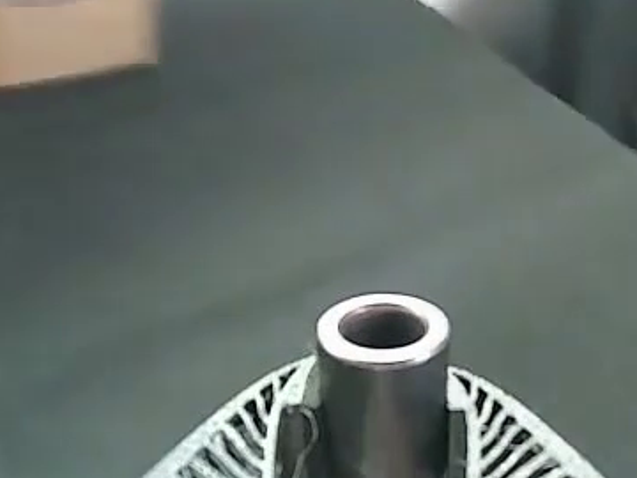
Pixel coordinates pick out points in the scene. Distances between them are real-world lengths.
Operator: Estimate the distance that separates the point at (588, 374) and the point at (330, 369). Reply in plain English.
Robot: Best guess: 30.1 cm.
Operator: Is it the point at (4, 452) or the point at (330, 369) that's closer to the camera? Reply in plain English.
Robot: That's the point at (330, 369).
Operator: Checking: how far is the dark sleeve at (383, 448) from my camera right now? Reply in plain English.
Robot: The dark sleeve at (383, 448) sits about 11.7 cm away.
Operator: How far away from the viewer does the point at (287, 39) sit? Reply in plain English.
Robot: About 58.5 cm.
